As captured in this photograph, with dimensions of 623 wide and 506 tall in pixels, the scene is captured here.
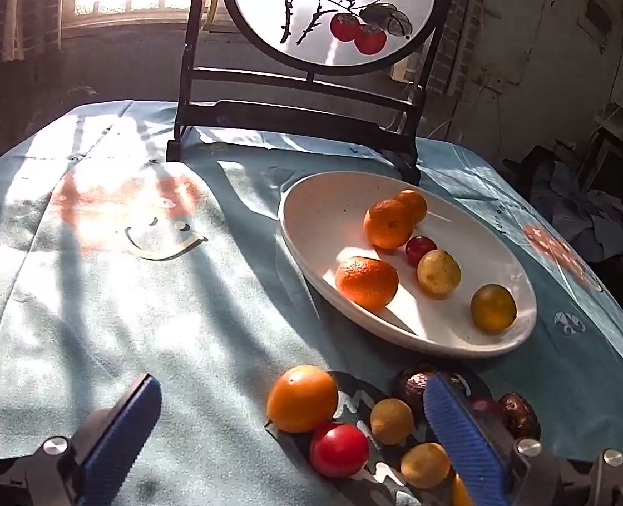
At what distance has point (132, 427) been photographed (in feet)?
0.26

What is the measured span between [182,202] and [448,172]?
0.48 meters

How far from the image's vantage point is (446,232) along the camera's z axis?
0.38 m

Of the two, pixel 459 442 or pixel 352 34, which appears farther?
pixel 352 34

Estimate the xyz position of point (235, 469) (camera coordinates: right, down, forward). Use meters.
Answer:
(-0.038, 0.109, 0.144)

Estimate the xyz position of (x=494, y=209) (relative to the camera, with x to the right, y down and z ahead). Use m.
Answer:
(0.292, -0.073, 0.488)

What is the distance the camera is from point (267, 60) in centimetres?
94.1

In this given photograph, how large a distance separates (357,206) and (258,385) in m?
0.24

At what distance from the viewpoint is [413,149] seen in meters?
0.50

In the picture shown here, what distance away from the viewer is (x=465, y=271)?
332mm

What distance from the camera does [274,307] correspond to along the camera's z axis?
24.0 cm

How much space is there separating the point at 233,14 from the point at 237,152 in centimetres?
20.8

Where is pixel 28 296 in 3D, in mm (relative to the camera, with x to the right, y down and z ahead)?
(-200, 27, 179)

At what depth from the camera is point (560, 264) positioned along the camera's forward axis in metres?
0.40

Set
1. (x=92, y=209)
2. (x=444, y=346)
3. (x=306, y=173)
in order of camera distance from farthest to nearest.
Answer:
1. (x=306, y=173)
2. (x=92, y=209)
3. (x=444, y=346)

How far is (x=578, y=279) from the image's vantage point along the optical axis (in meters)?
0.39

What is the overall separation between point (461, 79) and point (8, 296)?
3.873 ft

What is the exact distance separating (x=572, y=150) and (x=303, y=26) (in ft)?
4.60

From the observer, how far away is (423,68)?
0.45 m

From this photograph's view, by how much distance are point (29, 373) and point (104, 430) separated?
13.6cm

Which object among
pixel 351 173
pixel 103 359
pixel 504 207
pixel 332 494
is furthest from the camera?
pixel 504 207

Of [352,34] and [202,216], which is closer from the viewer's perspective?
[202,216]

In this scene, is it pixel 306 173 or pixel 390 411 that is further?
pixel 306 173
